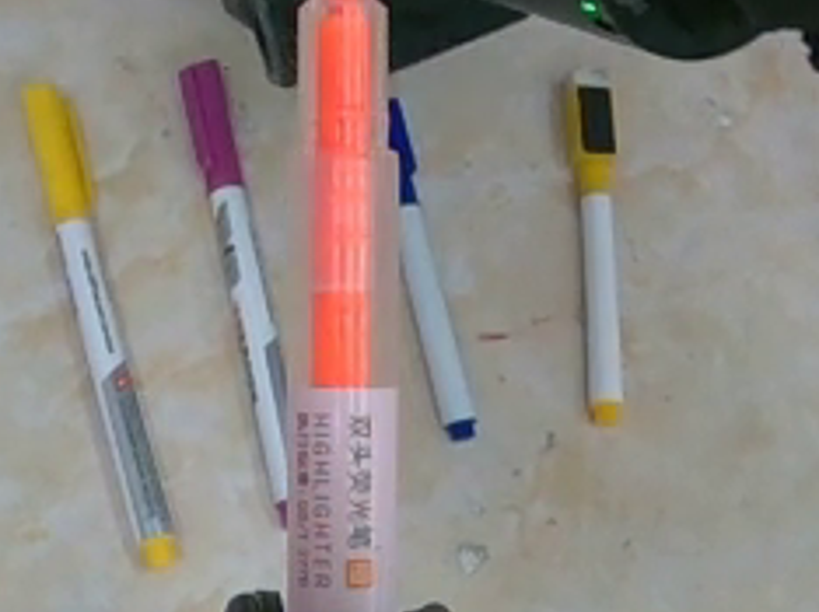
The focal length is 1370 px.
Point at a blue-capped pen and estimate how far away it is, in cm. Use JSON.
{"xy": [432, 323], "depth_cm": 39.7}
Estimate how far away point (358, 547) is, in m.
0.12
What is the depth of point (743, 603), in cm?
40.6
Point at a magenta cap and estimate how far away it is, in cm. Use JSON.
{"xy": [201, 85], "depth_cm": 39.7}
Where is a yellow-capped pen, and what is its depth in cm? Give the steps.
Position in the image: (50, 127)
Edges: (43, 85), (163, 567)
Apparent span = sqrt((163 - 43)^2 + (567 - 85)^2) = 497 px
True span ≈ 14.1 cm
Depth = focal length * true span / apparent span = 1370 * 14.1 / 497 = 38.9 cm
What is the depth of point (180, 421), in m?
0.38
